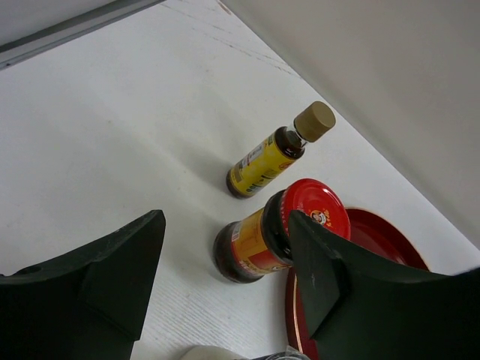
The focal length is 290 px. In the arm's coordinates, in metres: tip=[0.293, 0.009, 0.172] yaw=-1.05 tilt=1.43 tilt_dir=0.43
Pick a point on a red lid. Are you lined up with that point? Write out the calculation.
Red lid: pixel (307, 195)
Spot straight below the gripper: (140, 277)
Gap right in the image ≈ 0.085 m
Gap up in the image ≈ 0.046 m
Image right, in the arm's axes = (cos(yaw), sin(yaw)) = (cos(-1.05), sin(-1.05)) = (0.498, -0.867)
Image up, in the arm's axes = (-sin(yaw), cos(yaw)) = (0.867, 0.498)
Move = gap right × image right + gap up × image up = 0.085 × (0.498, -0.867) + 0.046 × (0.867, 0.498) = (0.082, -0.051) m
New position = tip + move = (0.293, 0.009) + (0.082, -0.051) = (0.375, -0.042) m
Distance to move = √(0.082² + (-0.051)²) = 0.097 m
Lined up (within 0.02 m)? 0.097 ≥ 0.02, so no
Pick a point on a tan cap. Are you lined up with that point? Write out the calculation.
Tan cap: pixel (316, 120)
Spot straight below the gripper: (140, 277)
Gap right in the image ≈ 0.091 m
Gap up in the image ≈ 0.112 m
Image right, in the arm's axes = (cos(yaw), sin(yaw)) = (cos(-1.05), sin(-1.05)) = (0.498, -0.867)
Image up, in the arm's axes = (-sin(yaw), cos(yaw)) = (0.867, 0.498)
Move = gap right × image right + gap up × image up = 0.091 × (0.498, -0.867) + 0.112 × (0.867, 0.498) = (0.142, -0.023) m
New position = tip + move = (0.293, 0.009) + (0.142, -0.023) = (0.435, -0.014) m
Distance to move = √(0.142² + (-0.023)²) = 0.144 m
Lined up (within 0.02 m)? 0.144 ≥ 0.02, so no
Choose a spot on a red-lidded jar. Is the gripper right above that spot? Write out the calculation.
Red-lidded jar: pixel (250, 247)
Spot straight below the gripper: (140, 277)
Gap right in the image ≈ 0.072 m
Gap up in the image ≈ 0.020 m
Image right, in the arm's axes = (cos(yaw), sin(yaw)) = (cos(-1.05), sin(-1.05)) = (0.498, -0.867)
Image up, in the arm's axes = (-sin(yaw), cos(yaw)) = (0.867, 0.498)
Move = gap right × image right + gap up × image up = 0.072 × (0.498, -0.867) + 0.020 × (0.867, 0.498) = (0.053, -0.052) m
New position = tip + move = (0.293, 0.009) + (0.053, -0.052) = (0.346, -0.043) m
Distance to move = √(0.053² + (-0.052)²) = 0.074 m
Lined up (within 0.02 m)? 0.074 ≥ 0.02, so no
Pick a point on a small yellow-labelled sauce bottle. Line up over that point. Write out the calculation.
Small yellow-labelled sauce bottle: pixel (283, 146)
Spot straight below the gripper: (140, 277)
Gap right in the image ≈ 0.090 m
Gap up in the image ≈ 0.112 m
Image right, in the arm's axes = (cos(yaw), sin(yaw)) = (cos(-1.05), sin(-1.05)) = (0.498, -0.867)
Image up, in the arm's axes = (-sin(yaw), cos(yaw)) = (0.867, 0.498)
Move = gap right × image right + gap up × image up = 0.090 × (0.498, -0.867) + 0.112 × (0.867, 0.498) = (0.142, -0.022) m
New position = tip + move = (0.293, 0.009) + (0.142, -0.022) = (0.435, -0.013) m
Distance to move = √(0.142² + (-0.022)²) = 0.144 m
Lined up already (within 0.02 m)? 0.144 ≥ 0.02, so no
